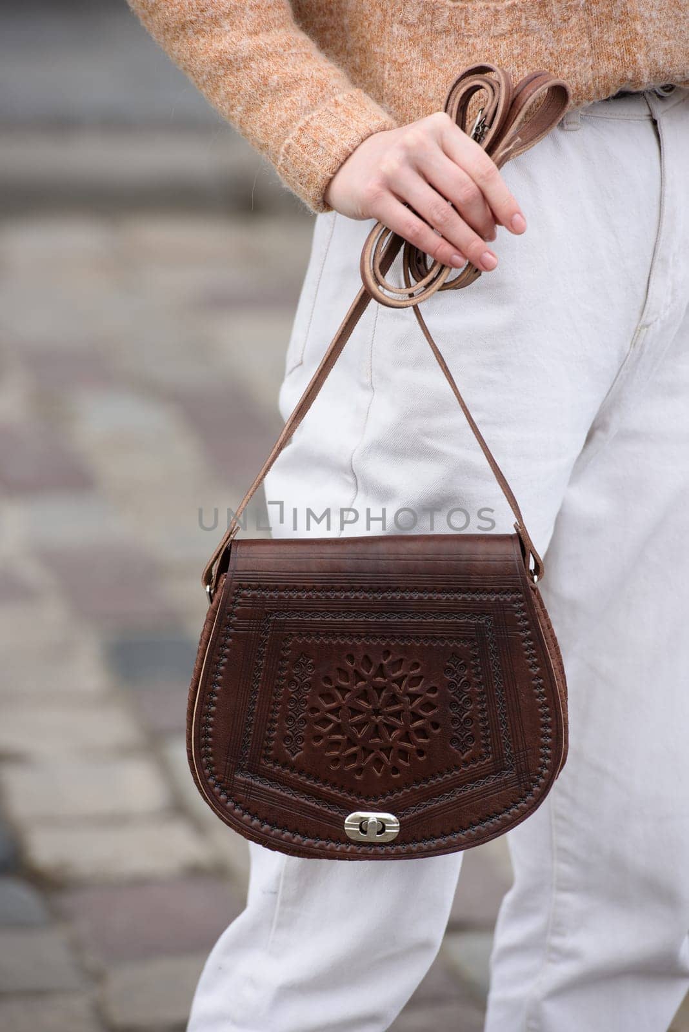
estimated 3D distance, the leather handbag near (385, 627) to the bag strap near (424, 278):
210 millimeters.
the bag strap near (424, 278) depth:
1123 millimeters.
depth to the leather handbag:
1156 millimeters.
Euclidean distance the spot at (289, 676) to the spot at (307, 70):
362 millimeters.
